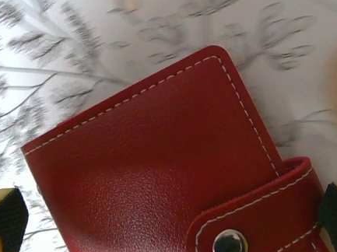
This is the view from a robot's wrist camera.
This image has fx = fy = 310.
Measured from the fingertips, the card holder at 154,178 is 1 centimeter away.
